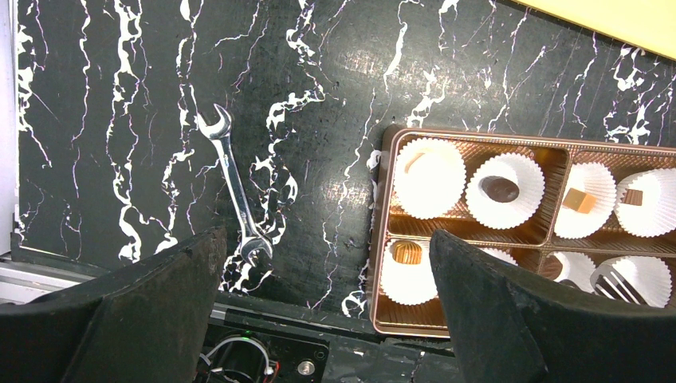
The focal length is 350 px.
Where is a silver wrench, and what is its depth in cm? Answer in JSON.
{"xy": [254, 243], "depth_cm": 37.6}
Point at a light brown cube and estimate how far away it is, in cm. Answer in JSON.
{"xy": [578, 199], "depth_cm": 34.3}
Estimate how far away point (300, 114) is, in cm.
33.9
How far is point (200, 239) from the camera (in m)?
0.124
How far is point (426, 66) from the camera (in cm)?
32.7
